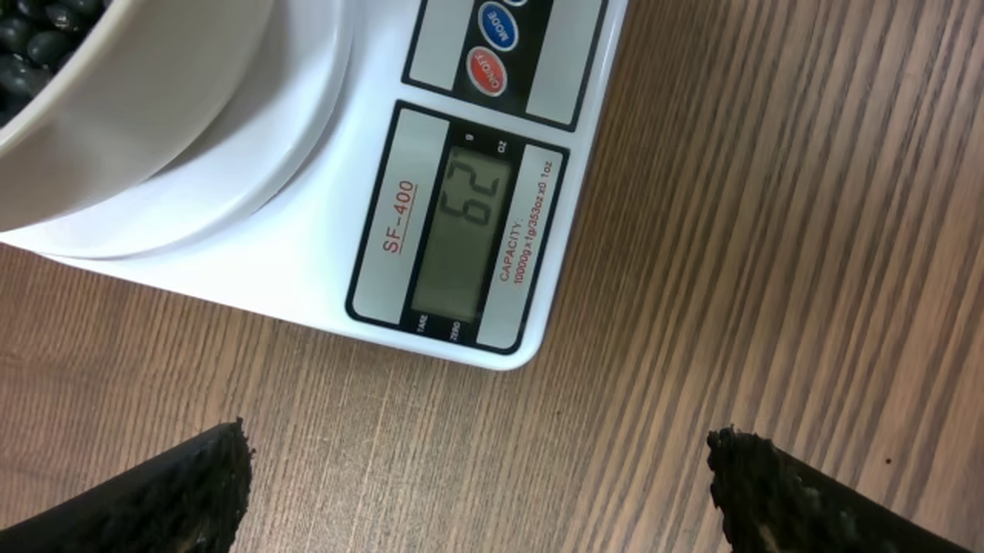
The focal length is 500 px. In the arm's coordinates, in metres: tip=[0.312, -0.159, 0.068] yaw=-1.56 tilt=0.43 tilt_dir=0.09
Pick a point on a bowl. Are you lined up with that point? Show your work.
Bowl: pixel (142, 89)
Spot straight below the gripper: (498, 368)
Offset right in the image: about -0.056 m
Offset up in the image: about 0.065 m
Image right, in the arm's axes = (cos(yaw), sin(yaw)) = (cos(-1.56), sin(-1.56)) = (0.011, -1.000)
Image up, in the arm's axes = (-sin(yaw), cos(yaw)) = (1.000, 0.011)
Move = offset right * image right + offset up * image up = -0.056 * (0.011, -1.000) + 0.065 * (1.000, 0.011) = (0.064, 0.057) m
Goal = tip + move = (0.312, -0.159) + (0.064, 0.057) = (0.376, -0.102) m
Distance to move = sqrt(0.064^2 + 0.057^2) = 0.086 m
Lined up (within 0.02 m)? 0.086 >= 0.02, so no
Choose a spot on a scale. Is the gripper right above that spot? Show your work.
Scale: pixel (360, 209)
Spot straight below the gripper: (498, 368)
Offset right in the image: about -0.041 m
Offset up in the image: about 0.052 m
Image right, in the arm's axes = (cos(yaw), sin(yaw)) = (cos(-1.56), sin(-1.56)) = (0.011, -1.000)
Image up, in the arm's axes = (-sin(yaw), cos(yaw)) = (1.000, 0.011)
Move = offset right * image right + offset up * image up = -0.041 * (0.011, -1.000) + 0.052 * (1.000, 0.011) = (0.052, 0.042) m
Goal = tip + move = (0.312, -0.159) + (0.052, 0.042) = (0.364, -0.117) m
Distance to move = sqrt(0.052^2 + 0.042^2) = 0.067 m
Lined up (within 0.02 m)? 0.067 >= 0.02, so no
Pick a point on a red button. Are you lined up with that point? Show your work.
Red button: pixel (486, 69)
Spot straight below the gripper: (498, 368)
Offset right in the image: about -0.004 m
Offset up in the image: about 0.096 m
Image right, in the arm's axes = (cos(yaw), sin(yaw)) = (cos(-1.56), sin(-1.56)) = (0.011, -1.000)
Image up, in the arm's axes = (-sin(yaw), cos(yaw)) = (1.000, 0.011)
Move = offset right * image right + offset up * image up = -0.004 * (0.011, -1.000) + 0.096 * (1.000, 0.011) = (0.096, 0.005) m
Goal = tip + move = (0.312, -0.159) + (0.096, 0.005) = (0.408, -0.154) m
Distance to move = sqrt(0.096^2 + 0.005^2) = 0.096 m
Lined up (within 0.02 m)? 0.096 >= 0.02, so no
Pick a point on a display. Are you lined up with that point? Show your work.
Display: pixel (472, 194)
Spot straight below the gripper: (498, 368)
Offset right in the image: about -0.008 m
Offset up in the image: about 0.058 m
Image right, in the arm's axes = (cos(yaw), sin(yaw)) = (cos(-1.56), sin(-1.56)) = (0.011, -1.000)
Image up, in the arm's axes = (-sin(yaw), cos(yaw)) = (1.000, 0.011)
Move = offset right * image right + offset up * image up = -0.008 * (0.011, -1.000) + 0.058 * (1.000, 0.011) = (0.058, 0.009) m
Goal = tip + move = (0.312, -0.159) + (0.058, 0.009) = (0.370, -0.150) m
Distance to move = sqrt(0.058^2 + 0.009^2) = 0.059 m
Lined up (within 0.02 m)? 0.059 >= 0.02, so no
